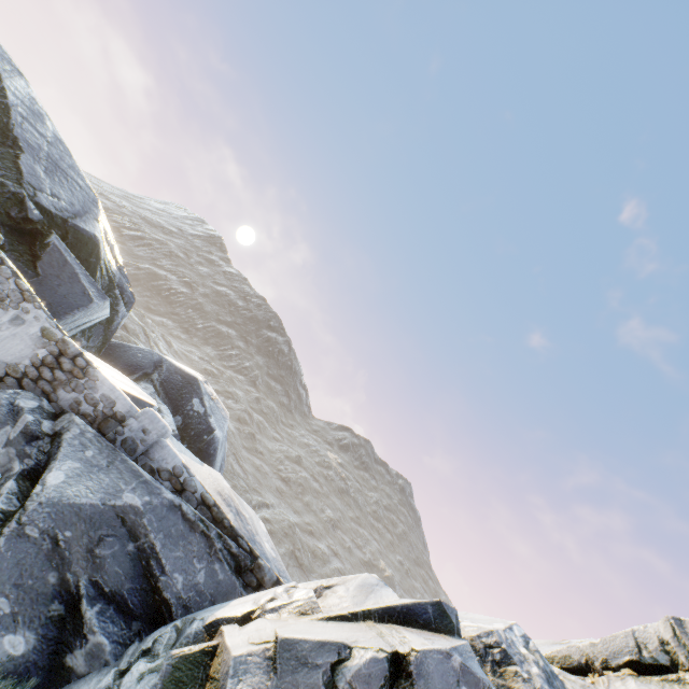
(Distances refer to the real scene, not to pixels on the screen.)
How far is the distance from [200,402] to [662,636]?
657 inches

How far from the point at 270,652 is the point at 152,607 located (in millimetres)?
2971

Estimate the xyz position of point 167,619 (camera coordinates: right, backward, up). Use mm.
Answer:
(-2900, -5641, -4504)

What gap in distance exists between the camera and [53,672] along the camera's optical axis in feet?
15.1

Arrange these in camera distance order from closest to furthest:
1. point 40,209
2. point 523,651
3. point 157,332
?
1. point 523,651
2. point 40,209
3. point 157,332

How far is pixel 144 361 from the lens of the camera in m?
17.0

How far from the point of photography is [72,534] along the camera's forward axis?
5.18 m

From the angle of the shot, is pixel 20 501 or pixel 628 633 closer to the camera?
pixel 20 501

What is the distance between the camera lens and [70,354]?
752 centimetres

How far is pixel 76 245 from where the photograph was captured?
12430mm

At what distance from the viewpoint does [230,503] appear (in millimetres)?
12578

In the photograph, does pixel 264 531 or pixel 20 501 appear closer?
pixel 20 501

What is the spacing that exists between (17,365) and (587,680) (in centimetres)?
1196

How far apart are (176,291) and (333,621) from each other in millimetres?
83771

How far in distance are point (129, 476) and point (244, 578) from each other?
3.03 metres

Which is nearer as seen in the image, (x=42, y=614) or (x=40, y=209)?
(x=42, y=614)

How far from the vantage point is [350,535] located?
58375 millimetres

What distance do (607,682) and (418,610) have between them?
133 inches

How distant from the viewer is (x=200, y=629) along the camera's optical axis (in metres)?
4.88

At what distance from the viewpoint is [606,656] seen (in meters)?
5.71

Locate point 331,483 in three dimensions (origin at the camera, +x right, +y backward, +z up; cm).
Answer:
(-276, -7069, -2861)

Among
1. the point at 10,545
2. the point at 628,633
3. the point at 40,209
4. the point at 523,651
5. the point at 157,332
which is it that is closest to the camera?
the point at 10,545

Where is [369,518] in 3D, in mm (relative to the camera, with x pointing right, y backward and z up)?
(5581, -76000, -38356)
